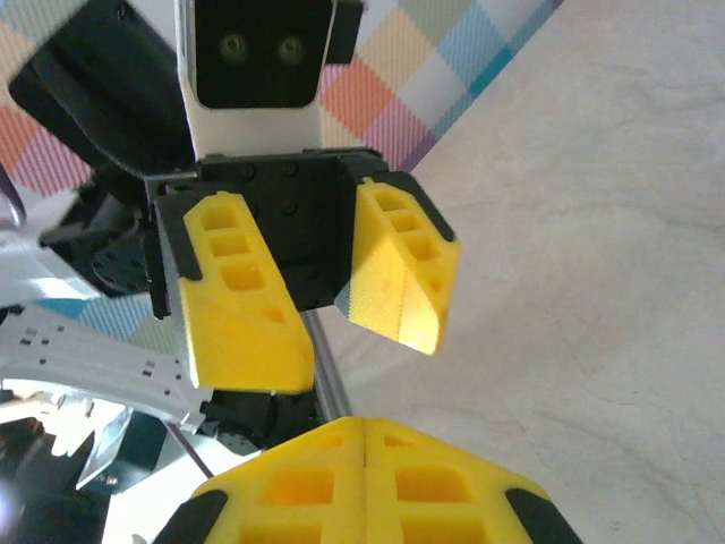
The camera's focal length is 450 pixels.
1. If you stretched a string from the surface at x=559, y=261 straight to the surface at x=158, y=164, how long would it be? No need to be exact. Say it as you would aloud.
three hundred fifty-three millimetres
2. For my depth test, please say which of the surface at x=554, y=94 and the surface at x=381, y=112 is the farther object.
the surface at x=381, y=112
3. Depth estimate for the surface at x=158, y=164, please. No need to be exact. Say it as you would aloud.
two hundred twelve millimetres
